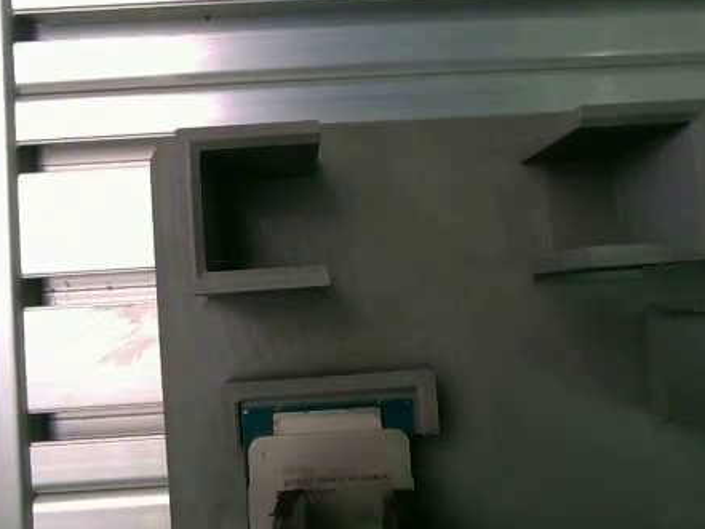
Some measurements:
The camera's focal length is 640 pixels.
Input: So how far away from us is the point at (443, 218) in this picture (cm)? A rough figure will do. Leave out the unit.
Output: 19
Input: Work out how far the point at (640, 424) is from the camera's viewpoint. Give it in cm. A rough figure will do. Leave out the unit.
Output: 19
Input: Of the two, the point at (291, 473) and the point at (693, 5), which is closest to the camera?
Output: point at (291, 473)
